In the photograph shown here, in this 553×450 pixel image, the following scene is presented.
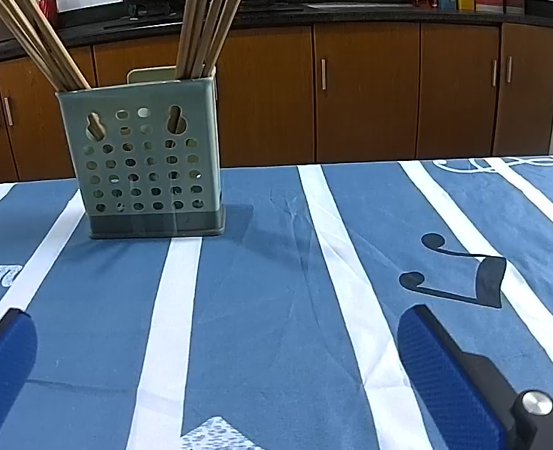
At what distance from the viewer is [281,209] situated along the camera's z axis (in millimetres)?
429

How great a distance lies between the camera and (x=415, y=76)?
1498 mm

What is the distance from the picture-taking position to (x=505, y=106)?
1602 mm

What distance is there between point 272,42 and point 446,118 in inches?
29.21

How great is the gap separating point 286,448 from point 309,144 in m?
1.424

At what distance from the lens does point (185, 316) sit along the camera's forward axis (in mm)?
294

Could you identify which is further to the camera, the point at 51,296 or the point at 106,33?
the point at 106,33

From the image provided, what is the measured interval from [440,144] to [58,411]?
66.23 inches

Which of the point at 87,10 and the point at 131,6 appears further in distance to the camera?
the point at 87,10

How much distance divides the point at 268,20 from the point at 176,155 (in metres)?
1.158

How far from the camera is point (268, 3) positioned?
5.085 feet

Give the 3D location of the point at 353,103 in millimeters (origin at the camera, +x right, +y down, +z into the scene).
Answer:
(281, -427, 1514)

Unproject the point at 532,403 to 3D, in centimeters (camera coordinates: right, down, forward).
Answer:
(5.1, 3.5, 7.0)

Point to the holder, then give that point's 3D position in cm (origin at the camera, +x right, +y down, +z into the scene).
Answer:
(152, 171), at (-10.3, -4.5, 35.6)

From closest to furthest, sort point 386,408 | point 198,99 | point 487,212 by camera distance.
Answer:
point 386,408 → point 198,99 → point 487,212

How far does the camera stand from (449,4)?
1728 mm

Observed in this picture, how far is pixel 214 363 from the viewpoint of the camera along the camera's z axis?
0.256 m

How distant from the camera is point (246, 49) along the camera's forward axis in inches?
53.84
